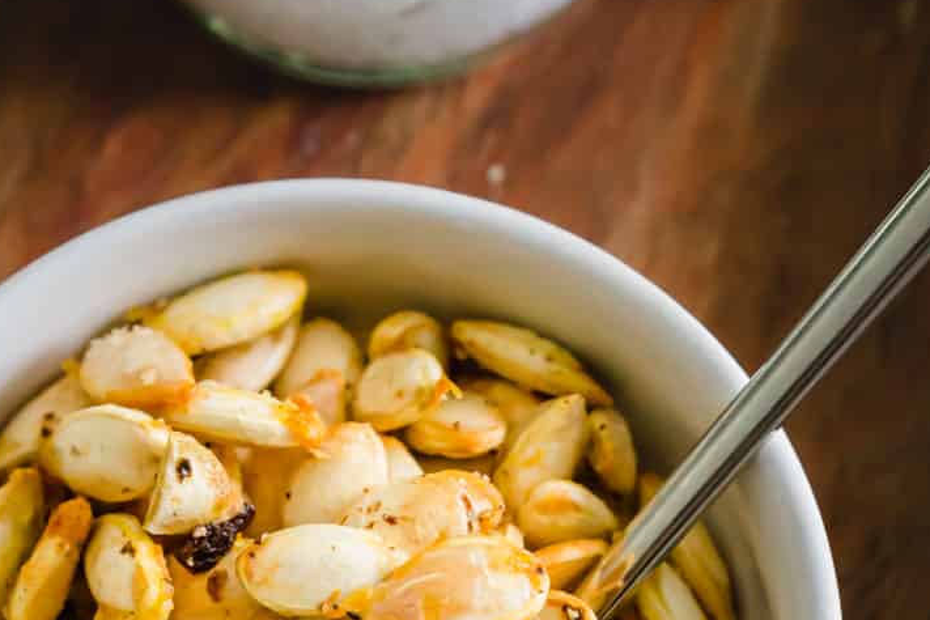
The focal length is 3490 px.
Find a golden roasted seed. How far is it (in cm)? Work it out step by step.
Pixel: (455, 593)
Edge pixels: (343, 606), (547, 576)
Size in the image = √((547 - 343)² + (606 - 576)²) = 206 px
Physical size ≈ 2.2 cm
Depth = focal length · physical size / size in the image = 3490 · 2.2 / 206 = 37.3 cm
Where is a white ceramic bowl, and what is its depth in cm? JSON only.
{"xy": [353, 277], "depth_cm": 41.4}
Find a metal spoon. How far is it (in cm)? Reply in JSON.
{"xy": [837, 326], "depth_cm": 36.4}
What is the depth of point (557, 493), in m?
0.396
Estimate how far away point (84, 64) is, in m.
0.457
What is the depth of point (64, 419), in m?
0.397
